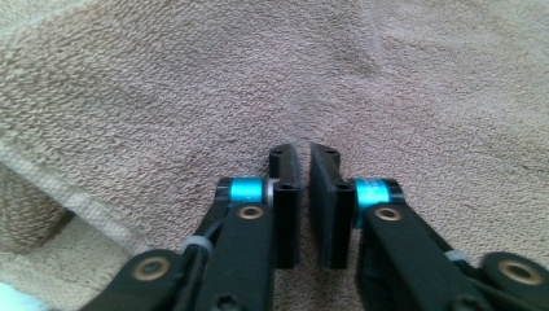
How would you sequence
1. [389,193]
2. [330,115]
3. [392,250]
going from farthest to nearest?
[330,115], [389,193], [392,250]

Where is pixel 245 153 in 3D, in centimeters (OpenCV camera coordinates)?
(-1.3, -0.1, 12.4)

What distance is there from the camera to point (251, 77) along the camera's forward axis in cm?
14.2

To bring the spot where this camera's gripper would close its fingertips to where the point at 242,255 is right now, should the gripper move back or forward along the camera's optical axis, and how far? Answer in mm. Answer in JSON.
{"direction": "back", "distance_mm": 55}

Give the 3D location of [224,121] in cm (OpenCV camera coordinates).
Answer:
(-2.3, -1.6, 12.7)

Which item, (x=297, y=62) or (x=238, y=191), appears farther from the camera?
(x=297, y=62)

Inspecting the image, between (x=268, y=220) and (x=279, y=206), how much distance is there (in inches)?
0.54

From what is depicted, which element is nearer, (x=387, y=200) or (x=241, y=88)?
(x=387, y=200)

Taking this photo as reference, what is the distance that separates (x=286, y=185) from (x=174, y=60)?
0.083m

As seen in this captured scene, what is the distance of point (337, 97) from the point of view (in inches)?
6.20

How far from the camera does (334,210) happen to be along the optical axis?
3.19 inches

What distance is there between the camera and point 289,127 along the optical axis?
5.36 inches

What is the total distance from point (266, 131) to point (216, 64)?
4.1cm

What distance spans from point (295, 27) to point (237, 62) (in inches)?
1.84

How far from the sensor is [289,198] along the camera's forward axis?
0.269 ft

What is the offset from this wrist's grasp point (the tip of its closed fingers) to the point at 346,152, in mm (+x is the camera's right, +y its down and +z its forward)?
(26, -9, 26)

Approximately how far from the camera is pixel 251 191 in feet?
0.276

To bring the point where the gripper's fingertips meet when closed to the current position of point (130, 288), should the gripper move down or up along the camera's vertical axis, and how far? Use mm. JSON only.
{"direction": "down", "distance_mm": 18}

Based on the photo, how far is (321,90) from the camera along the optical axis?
15.7 centimetres

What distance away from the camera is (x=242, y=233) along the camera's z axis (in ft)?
0.211

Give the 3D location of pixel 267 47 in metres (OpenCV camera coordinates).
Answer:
(-0.004, -0.059, 0.153)

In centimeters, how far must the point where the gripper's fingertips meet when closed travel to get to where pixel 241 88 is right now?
5.3

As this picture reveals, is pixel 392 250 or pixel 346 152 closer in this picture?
pixel 392 250

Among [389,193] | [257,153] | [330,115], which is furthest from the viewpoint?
[330,115]

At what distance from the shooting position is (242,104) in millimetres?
134

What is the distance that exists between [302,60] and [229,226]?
0.121 metres
